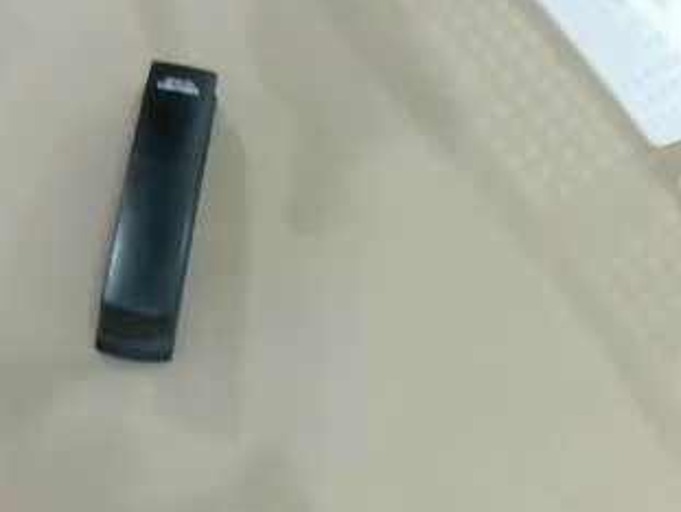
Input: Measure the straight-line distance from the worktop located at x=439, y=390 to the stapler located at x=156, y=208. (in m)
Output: 0.153m
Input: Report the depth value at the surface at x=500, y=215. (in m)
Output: 0.377m
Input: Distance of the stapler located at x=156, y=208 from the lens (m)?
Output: 0.280m
